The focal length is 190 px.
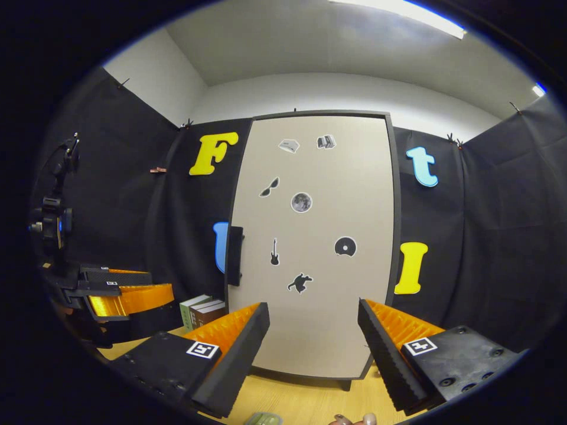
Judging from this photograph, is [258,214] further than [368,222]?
Yes

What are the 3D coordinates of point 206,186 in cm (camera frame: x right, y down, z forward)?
(-43.4, -16.6, 98.8)

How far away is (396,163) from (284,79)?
4.491 ft

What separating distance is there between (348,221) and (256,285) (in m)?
0.23

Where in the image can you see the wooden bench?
(308,401)

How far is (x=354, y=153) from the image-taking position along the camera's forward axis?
0.36 metres

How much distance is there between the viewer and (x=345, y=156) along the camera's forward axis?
0.36 m

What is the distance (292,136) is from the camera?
41.4cm

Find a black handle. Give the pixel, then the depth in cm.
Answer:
[234, 255], 37.7 cm

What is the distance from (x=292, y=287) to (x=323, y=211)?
178 mm

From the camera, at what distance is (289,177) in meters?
0.39

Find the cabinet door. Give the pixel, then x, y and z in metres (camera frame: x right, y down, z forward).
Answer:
(317, 248), at (0.062, 0.075, 0.339)

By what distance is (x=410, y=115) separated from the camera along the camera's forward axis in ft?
2.91

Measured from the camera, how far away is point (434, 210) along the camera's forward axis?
2.409ft

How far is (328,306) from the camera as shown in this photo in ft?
1.02

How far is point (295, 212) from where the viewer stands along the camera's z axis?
14.37 inches

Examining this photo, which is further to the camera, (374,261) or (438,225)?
(438,225)

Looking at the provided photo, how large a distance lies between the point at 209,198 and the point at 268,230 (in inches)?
28.06

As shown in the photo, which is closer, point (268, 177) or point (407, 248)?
point (268, 177)

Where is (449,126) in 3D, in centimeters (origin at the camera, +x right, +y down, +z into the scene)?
(112.5, -71.6, 80.3)
